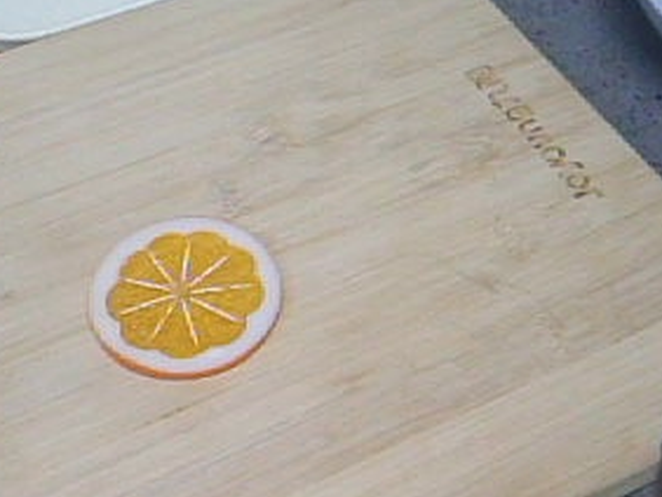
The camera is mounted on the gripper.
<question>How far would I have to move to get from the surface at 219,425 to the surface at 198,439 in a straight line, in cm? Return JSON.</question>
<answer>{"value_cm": 0.7}</answer>
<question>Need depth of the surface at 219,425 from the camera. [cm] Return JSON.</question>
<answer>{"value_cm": 31.5}</answer>
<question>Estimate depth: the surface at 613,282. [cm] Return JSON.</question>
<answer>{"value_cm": 34.7}</answer>
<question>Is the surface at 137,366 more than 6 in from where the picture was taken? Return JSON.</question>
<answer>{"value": true}</answer>
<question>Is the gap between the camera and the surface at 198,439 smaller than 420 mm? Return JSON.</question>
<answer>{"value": true}</answer>
